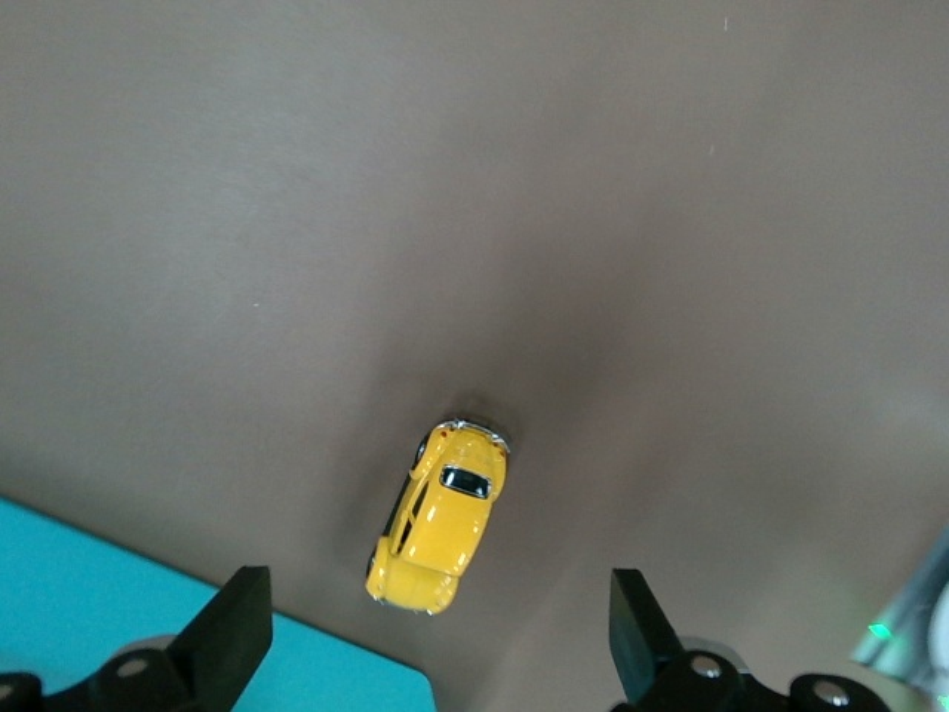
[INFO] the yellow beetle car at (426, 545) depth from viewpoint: 25.7 cm
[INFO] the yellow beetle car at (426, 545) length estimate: 9.4 cm
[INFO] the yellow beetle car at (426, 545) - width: 4.3 cm
